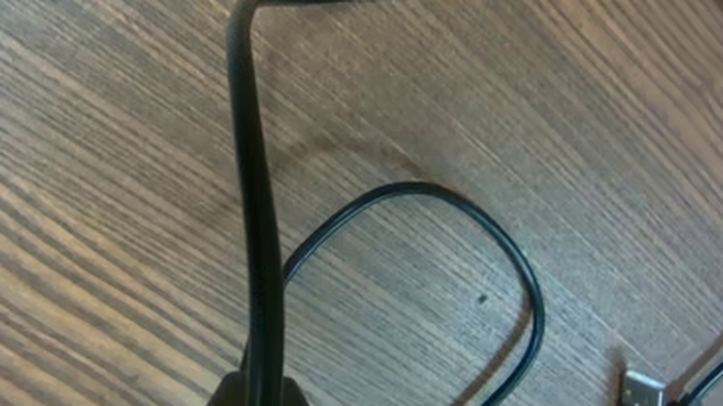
From the camera, how far is the surface at (x=18, y=274), in millimeters? Digits only. Answer: 155
camera to the surface at (x=46, y=315) longer than camera to the surface at (x=638, y=405)? Answer yes or no. Answer: No.
Tell me by how much the surface at (x=383, y=359) is farther from the camera than the surface at (x=270, y=391). [millimeters] Digits only. Answer: 121
From where the camera stands, is the surface at (x=68, y=165) or the surface at (x=486, y=399) closer? Answer: surface at (x=68, y=165)
